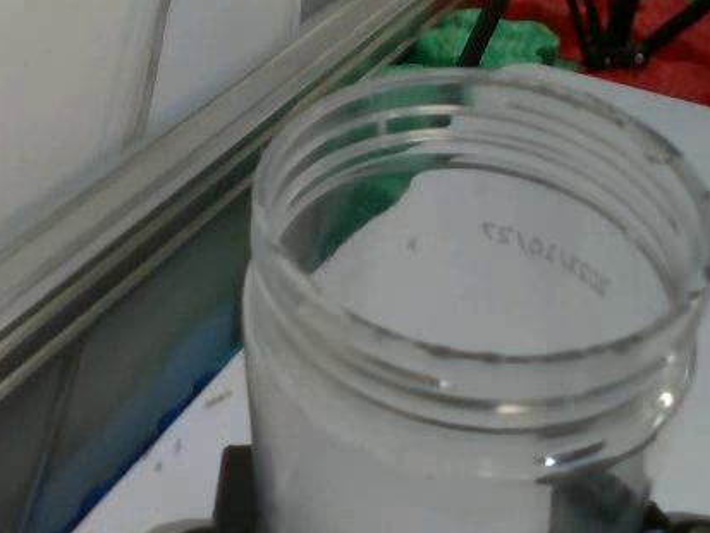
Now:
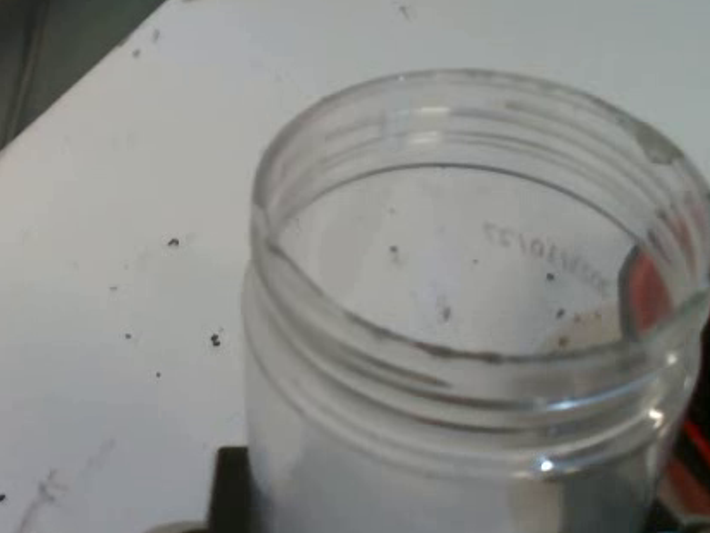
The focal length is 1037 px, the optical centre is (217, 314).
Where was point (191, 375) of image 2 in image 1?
out of view
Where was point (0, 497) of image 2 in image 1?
out of view
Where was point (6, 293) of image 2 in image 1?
out of view
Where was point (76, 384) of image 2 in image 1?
out of view
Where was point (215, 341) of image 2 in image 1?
out of view
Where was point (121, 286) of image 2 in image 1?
out of view
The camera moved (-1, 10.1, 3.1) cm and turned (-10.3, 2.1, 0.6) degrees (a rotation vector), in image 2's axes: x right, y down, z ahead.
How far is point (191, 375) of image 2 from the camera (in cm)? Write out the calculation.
In image 1: out of view, so can't triangulate
Depth ≈ 34.7 cm
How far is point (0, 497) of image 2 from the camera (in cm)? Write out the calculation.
In image 1: out of view, so can't triangulate
Depth ≈ 31.5 cm
